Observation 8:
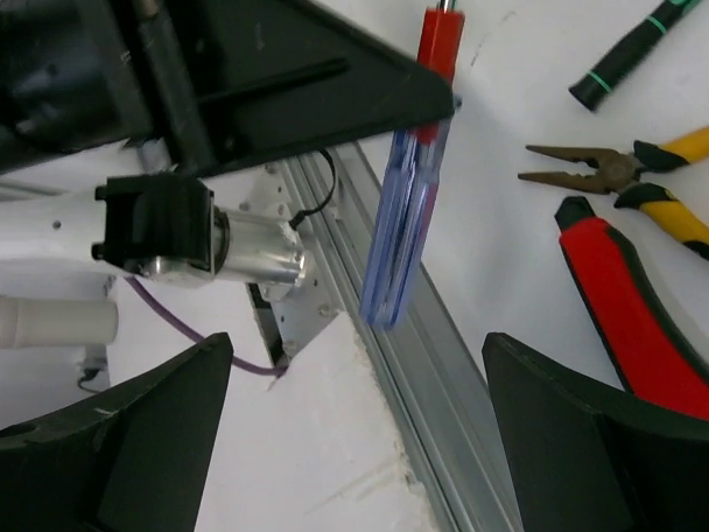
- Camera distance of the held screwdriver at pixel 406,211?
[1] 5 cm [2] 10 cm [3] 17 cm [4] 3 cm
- [3] 17 cm
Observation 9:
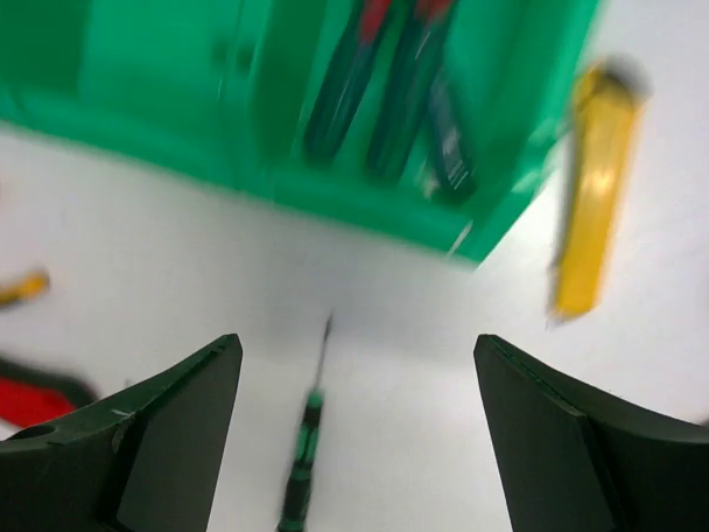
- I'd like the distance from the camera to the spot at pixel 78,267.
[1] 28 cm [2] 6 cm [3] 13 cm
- [1] 28 cm
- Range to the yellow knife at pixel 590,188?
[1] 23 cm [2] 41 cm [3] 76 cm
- [1] 23 cm
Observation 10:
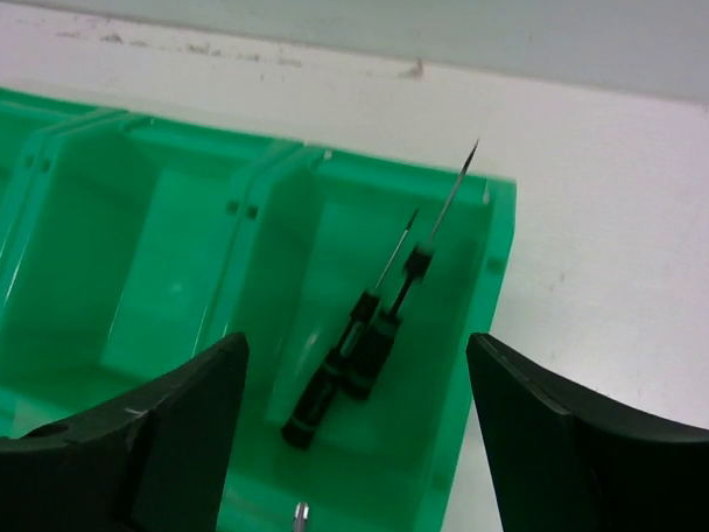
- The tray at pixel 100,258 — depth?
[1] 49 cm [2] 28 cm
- [2] 28 cm
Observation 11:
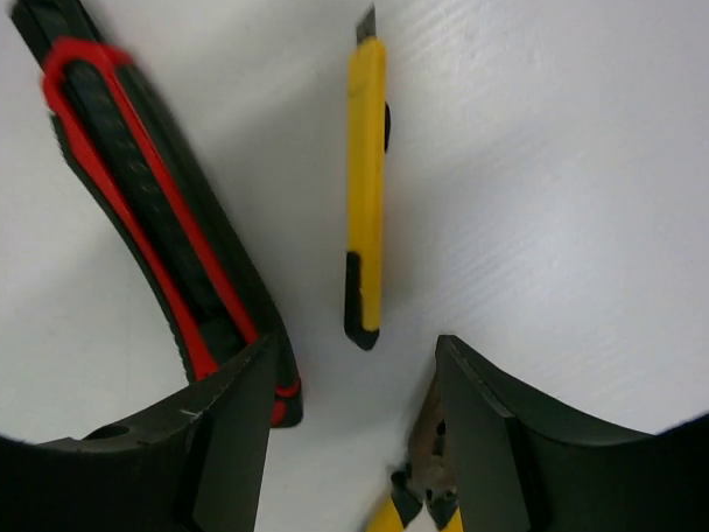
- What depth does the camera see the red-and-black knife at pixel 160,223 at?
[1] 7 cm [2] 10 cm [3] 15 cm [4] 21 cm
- [3] 15 cm
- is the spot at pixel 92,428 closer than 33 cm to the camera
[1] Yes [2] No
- [1] Yes
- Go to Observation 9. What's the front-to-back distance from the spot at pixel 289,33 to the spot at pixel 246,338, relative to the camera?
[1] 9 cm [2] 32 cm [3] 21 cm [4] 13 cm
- [1] 9 cm
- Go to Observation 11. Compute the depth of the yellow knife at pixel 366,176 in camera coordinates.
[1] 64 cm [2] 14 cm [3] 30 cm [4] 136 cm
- [2] 14 cm
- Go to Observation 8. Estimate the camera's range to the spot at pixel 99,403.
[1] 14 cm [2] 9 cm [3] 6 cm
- [2] 9 cm
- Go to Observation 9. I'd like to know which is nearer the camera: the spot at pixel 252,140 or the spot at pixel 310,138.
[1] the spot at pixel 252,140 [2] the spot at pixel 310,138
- [1] the spot at pixel 252,140
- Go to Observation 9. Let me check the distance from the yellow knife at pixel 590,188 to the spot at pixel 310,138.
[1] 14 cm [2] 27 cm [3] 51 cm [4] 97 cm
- [1] 14 cm
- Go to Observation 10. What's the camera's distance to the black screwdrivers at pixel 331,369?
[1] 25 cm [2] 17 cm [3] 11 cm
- [1] 25 cm
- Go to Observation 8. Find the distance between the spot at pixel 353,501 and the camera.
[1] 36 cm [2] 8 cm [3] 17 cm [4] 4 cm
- [1] 36 cm
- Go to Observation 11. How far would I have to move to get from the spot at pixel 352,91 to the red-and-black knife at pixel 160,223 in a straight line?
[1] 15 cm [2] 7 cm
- [2] 7 cm
